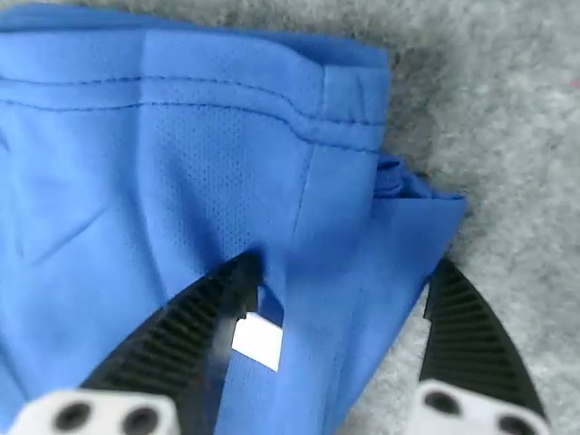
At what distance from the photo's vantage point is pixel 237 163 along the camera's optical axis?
0.414 feet

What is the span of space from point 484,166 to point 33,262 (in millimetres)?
161

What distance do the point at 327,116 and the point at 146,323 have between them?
2.67 inches

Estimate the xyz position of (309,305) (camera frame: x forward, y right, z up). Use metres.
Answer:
(0.127, 0.008, -0.029)

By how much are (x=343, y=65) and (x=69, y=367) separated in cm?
16.6

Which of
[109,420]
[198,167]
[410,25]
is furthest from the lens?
[198,167]

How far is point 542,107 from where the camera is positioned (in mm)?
101

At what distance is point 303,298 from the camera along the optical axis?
12.7 cm

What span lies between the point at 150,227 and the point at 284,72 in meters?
0.07

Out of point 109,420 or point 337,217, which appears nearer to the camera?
point 109,420

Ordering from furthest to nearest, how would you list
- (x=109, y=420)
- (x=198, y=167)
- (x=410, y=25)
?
1. (x=198, y=167)
2. (x=410, y=25)
3. (x=109, y=420)

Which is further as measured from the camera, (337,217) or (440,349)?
(337,217)

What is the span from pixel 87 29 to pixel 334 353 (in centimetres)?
12.3

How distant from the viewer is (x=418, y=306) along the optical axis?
0.13 metres

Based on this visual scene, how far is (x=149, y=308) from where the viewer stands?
0.15 meters

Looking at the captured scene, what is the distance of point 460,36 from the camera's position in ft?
0.32

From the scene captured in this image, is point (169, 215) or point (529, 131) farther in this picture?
point (169, 215)

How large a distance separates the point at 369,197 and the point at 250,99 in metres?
0.04

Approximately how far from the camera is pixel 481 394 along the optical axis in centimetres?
7.7

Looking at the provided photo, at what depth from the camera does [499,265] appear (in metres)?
0.12

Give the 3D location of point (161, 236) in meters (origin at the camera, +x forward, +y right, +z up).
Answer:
(0.142, -0.042, -0.009)

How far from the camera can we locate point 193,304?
4.17 inches

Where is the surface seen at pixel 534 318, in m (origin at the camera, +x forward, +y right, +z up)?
(0.122, 0.074, -0.032)
